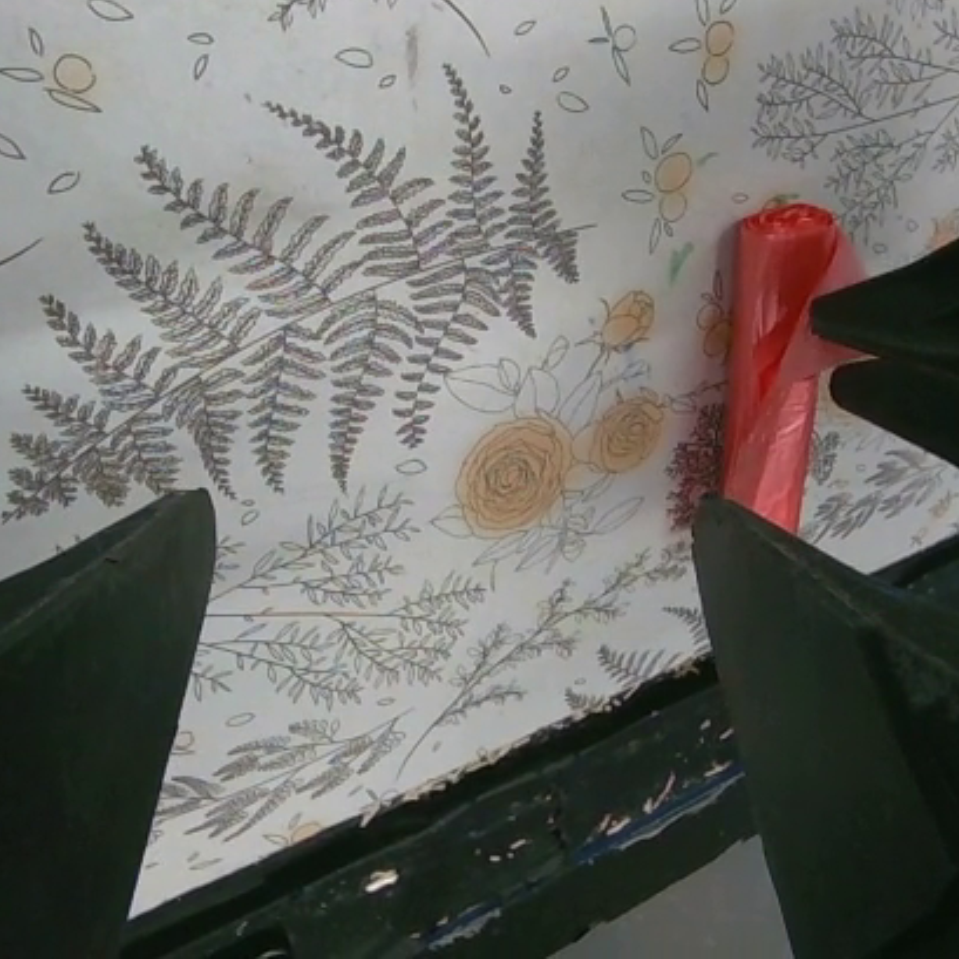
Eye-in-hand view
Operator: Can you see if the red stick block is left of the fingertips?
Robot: no
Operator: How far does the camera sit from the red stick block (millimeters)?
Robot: 266
